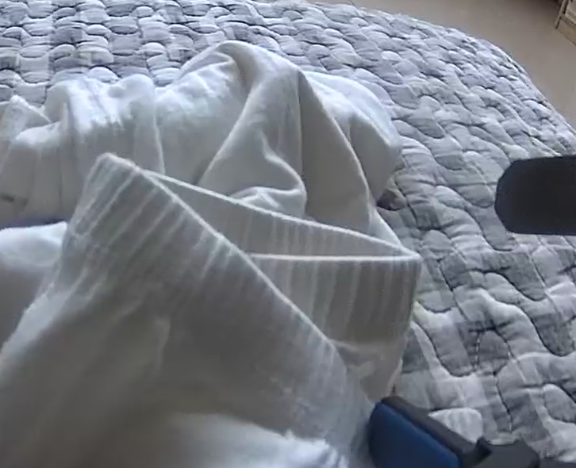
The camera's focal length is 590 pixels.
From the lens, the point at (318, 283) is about 13.9 centimeters away.
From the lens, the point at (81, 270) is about 11.2 centimeters away.
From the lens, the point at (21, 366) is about 10.4 centimeters away.
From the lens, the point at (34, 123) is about 17.9 centimeters away.
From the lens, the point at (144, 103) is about 16.9 centimeters away.
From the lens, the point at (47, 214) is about 16.0 centimeters away.
